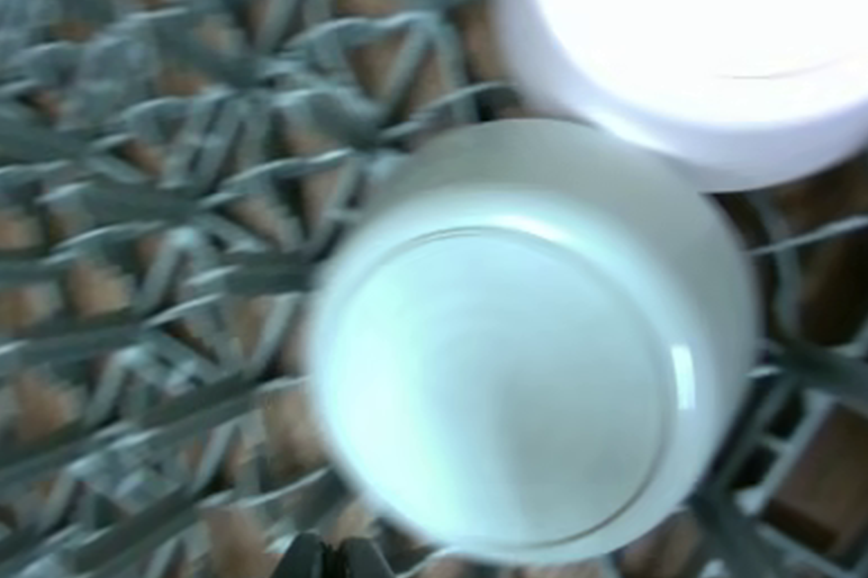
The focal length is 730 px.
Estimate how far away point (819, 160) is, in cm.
18.8
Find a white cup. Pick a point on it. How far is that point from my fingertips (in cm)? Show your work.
Where the fingertips would meet: at (329, 575), depth ≈ 9.5 cm
White cup: at (534, 336), depth ≈ 16.1 cm
Forward = object depth - fingertip depth = 16.1 - 9.5 = 6.6 cm
Right of the fingertips ≈ 4.5 cm
Down from the fingertips ≈ -2.8 cm
Distance = √(forward² + right² + down²) = √(6.6² + 4.5² + (-2.8)²) = 8.5 cm
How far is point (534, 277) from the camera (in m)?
0.16
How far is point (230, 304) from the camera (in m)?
0.28
